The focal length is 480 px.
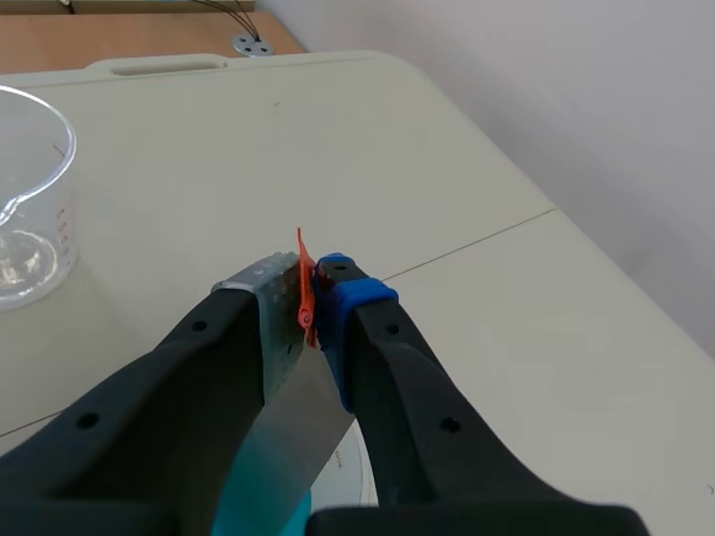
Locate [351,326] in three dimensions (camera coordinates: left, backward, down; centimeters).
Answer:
(0.1, -10.2, 1.2)

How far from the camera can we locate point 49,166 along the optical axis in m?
0.251

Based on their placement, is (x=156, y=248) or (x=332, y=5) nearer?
(x=156, y=248)

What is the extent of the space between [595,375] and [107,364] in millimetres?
313

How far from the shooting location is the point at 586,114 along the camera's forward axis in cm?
55.0

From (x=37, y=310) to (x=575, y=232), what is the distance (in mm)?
415

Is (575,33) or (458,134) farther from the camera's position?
(575,33)

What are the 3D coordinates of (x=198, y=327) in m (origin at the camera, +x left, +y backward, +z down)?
(0.030, -0.091, 0.011)

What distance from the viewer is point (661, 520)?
0.941 ft

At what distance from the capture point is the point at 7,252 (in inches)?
8.12

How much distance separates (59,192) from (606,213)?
557mm

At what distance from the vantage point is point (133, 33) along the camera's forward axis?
0.781m

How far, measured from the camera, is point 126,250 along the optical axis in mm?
294

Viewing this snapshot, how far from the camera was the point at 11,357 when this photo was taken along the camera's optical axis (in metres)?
0.237

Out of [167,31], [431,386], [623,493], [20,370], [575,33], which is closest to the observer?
[431,386]

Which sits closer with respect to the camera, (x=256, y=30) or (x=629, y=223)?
(x=629, y=223)

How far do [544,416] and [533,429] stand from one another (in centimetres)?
1.4

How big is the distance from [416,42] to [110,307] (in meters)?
0.611

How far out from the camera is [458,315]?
33.9cm

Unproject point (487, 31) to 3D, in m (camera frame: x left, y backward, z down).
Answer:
(-0.168, -0.612, -0.306)

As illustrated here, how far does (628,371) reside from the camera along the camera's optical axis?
35.2 cm

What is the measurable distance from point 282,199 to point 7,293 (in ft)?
0.589

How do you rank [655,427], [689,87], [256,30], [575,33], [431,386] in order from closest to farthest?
[431,386] → [655,427] → [689,87] → [575,33] → [256,30]
